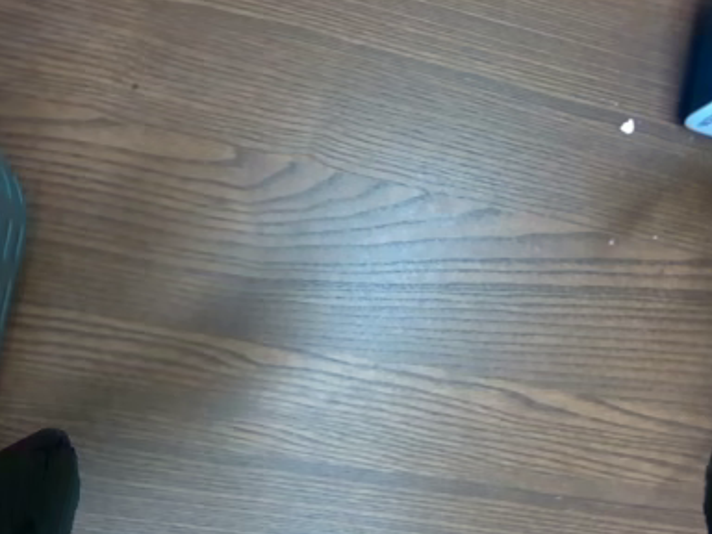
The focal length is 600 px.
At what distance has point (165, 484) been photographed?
0.387 metres

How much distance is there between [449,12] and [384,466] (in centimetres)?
32.1

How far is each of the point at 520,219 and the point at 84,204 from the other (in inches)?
11.47

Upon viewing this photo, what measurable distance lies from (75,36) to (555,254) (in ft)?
1.162

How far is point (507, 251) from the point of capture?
16.79 inches

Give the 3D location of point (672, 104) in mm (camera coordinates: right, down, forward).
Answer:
(245, -126, 451)

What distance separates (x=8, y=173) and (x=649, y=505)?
0.478m

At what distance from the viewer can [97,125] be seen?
0.384 m

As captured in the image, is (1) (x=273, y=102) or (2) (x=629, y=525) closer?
(1) (x=273, y=102)

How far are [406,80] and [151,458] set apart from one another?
0.301 metres

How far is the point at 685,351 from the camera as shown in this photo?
44.8 cm

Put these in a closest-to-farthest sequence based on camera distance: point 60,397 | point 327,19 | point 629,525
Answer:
point 60,397
point 327,19
point 629,525

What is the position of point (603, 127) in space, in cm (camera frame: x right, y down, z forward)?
(18.6, -10.5, 44.1)

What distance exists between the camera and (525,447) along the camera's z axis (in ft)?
1.398

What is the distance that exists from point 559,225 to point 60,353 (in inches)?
13.57

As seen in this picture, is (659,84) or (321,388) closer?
(321,388)

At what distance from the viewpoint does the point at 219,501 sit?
1.286 ft

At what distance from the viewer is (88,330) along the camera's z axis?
381 mm

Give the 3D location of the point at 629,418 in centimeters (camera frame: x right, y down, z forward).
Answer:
(20.4, 11.3, 44.0)

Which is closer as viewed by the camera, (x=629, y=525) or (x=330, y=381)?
(x=330, y=381)

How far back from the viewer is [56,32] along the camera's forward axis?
382 millimetres

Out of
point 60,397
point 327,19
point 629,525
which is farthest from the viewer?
point 629,525

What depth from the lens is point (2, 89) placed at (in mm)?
376
